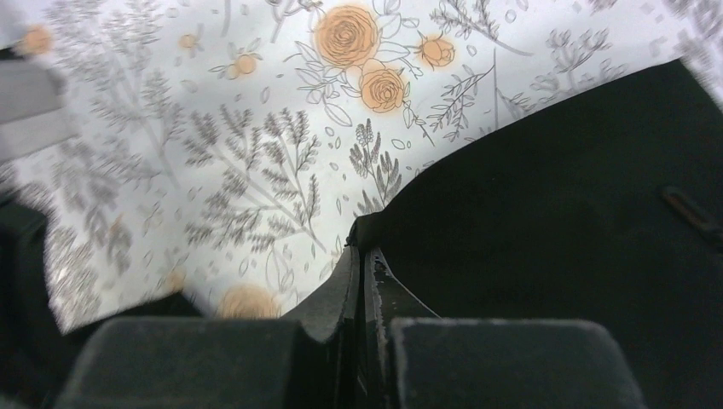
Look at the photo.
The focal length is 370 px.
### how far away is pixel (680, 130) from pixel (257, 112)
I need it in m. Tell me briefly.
In the real scene, pixel (257, 112) and pixel (680, 130) are separated by 0.240 m, point to point.

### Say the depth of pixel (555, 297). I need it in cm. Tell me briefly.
The camera is separated from pixel (555, 297) by 20.2 cm.

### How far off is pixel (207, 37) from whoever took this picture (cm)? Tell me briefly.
The distance between the lens and pixel (207, 37) is 23.4 cm.

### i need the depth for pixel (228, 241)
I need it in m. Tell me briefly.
The camera is separated from pixel (228, 241) by 0.226 m.

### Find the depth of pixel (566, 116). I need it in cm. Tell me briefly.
In camera coordinates, pixel (566, 116) has a depth of 20.6 cm.

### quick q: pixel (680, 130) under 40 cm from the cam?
Yes.

